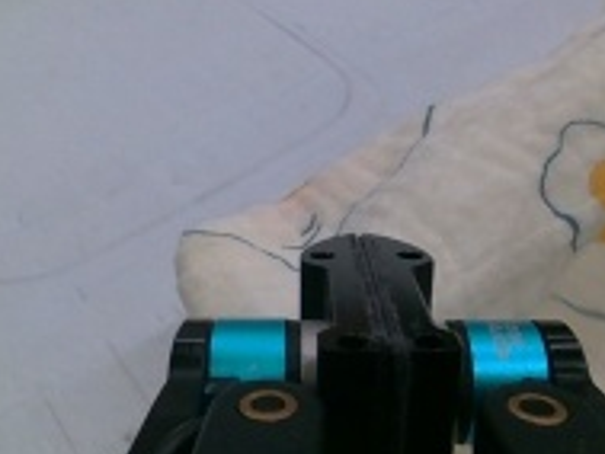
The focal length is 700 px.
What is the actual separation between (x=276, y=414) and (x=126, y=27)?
0.245 meters

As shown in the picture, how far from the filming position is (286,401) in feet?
0.232

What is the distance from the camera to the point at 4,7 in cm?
29.7

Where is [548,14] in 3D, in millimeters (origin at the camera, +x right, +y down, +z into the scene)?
(97, -83, 278)

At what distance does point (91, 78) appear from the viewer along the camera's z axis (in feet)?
0.851

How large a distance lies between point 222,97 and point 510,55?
0.349ft

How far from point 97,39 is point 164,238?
0.377 feet

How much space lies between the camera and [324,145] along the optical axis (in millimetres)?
228

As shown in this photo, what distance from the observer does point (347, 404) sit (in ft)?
0.257

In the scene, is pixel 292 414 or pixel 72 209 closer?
pixel 292 414

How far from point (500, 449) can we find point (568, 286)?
5.08 inches

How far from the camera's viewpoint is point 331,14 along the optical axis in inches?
11.13

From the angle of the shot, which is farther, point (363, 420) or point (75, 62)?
point (75, 62)

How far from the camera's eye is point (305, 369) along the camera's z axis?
8.3cm

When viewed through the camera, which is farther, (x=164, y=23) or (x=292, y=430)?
(x=164, y=23)

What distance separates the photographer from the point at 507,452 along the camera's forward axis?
2.57 inches

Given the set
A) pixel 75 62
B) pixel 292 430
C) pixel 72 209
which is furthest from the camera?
pixel 75 62

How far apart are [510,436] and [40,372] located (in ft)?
0.452

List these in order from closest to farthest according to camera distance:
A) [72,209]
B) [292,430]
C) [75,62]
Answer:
[292,430]
[72,209]
[75,62]

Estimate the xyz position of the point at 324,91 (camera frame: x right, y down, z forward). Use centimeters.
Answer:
(0.8, -4.8, 24.9)

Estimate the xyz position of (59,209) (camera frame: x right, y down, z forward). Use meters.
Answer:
(-0.075, -0.005, 0.213)

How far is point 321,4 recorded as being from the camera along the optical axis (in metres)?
0.288

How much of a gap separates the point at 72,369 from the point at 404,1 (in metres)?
0.199
